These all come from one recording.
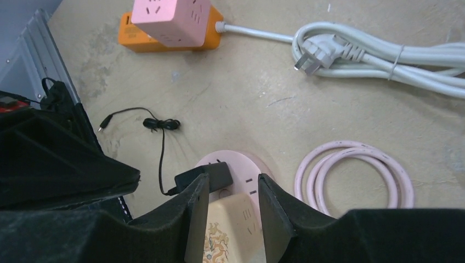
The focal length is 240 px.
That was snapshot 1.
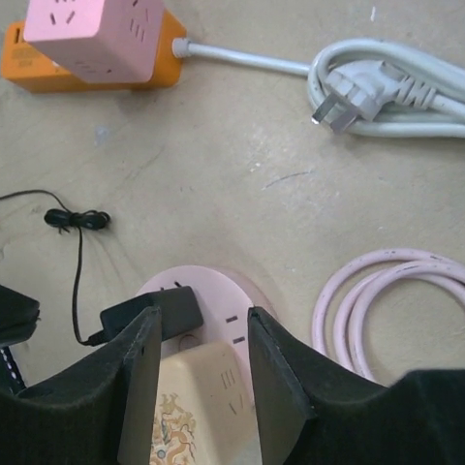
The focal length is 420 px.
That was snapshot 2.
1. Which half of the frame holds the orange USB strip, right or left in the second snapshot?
Left
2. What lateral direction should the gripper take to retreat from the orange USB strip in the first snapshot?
Right
